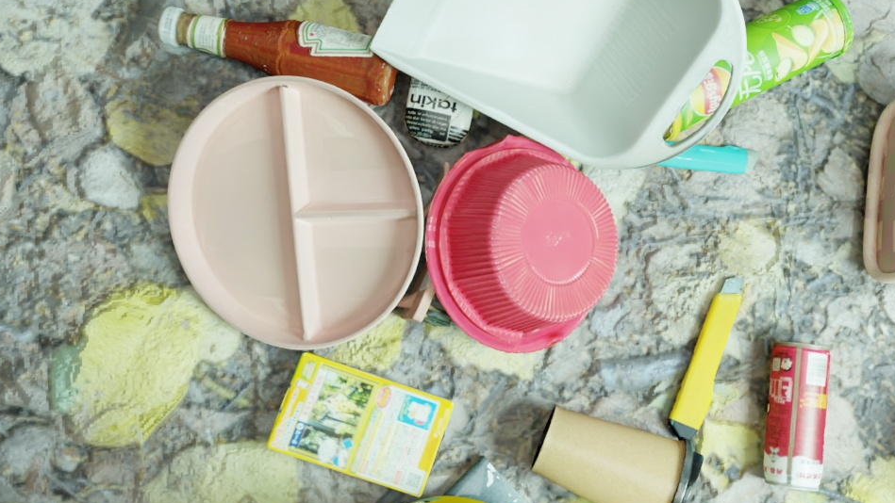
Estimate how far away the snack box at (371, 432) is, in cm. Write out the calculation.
Opposite edges: (284, 399), (438, 451)
Physical size across the view ≈ 14.1 cm
Size in the image = sqrt((438 - 284)^2 + (451 - 399)^2) = 163 px
Focal length ≈ 870 px
Depth = focal length * physical size / size in the image = 870 * 14.1 / 163 = 75.3 cm
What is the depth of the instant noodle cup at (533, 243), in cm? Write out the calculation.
Opposite edges: (520, 136), (520, 352)
Physical size across the view ≈ 18.8 cm
Size in the image = 352 - 136 = 216 px
Depth = focal length * physical size / size in the image = 870 * 18.8 / 216 = 75.7 cm
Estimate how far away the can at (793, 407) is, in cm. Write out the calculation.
Opposite edges: (800, 343), (791, 486)
Physical size across the view ≈ 13.5 cm
Size in the image = sqrt((800 - 791)^2 + (486 - 343)^2) = 143 px
Depth = focal length * physical size / size in the image = 870 * 13.5 / 143 = 82.1 cm
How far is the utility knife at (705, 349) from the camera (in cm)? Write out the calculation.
Opposite edges: (739, 276), (679, 436)
Physical size across the view ≈ 16.3 cm
Size in the image = sqrt((739 - 679)^2 + (436 - 276)^2) = 171 px
Depth = focal length * physical size / size in the image = 870 * 16.3 / 171 = 82.9 cm
